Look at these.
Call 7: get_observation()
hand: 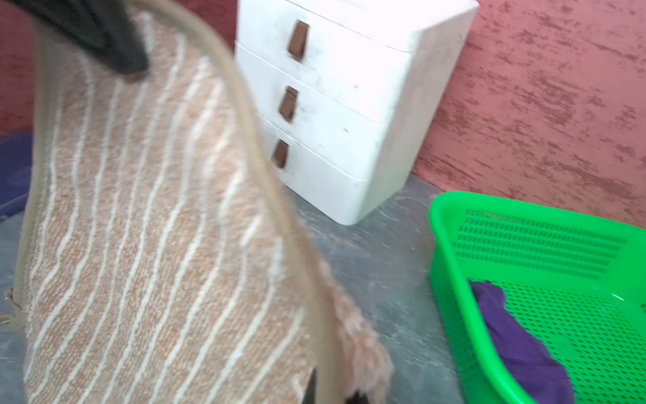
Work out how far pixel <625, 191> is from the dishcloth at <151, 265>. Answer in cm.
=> Around 61.4 centimetres.
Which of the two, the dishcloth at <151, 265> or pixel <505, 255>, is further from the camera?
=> Farther: pixel <505, 255>
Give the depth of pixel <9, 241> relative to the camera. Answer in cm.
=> 34.6 centimetres from the camera.
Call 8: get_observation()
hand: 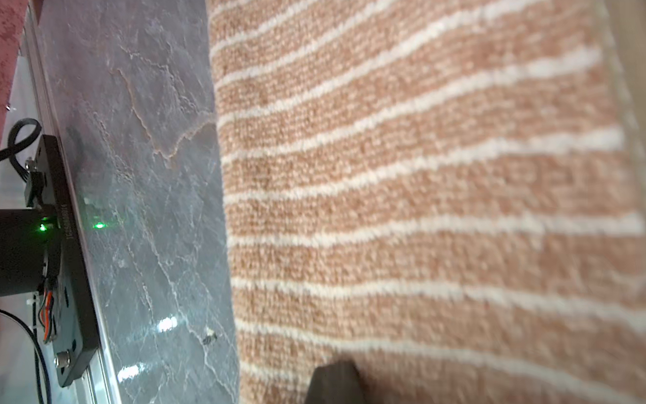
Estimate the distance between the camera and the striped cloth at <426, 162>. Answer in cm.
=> The depth is 7.9 centimetres.
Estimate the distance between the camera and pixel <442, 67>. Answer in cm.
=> Roughly 7.5 centimetres from the viewpoint.
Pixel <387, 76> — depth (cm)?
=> Depth: 8.5 centimetres.
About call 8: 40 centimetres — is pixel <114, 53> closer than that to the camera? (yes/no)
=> Yes
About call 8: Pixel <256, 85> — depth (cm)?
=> That's 12.0 centimetres.
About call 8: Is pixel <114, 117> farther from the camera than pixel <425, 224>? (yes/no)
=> Yes
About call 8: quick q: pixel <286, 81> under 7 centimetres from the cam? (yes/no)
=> No
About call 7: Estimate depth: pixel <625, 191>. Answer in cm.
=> 47.2 centimetres, roughly.
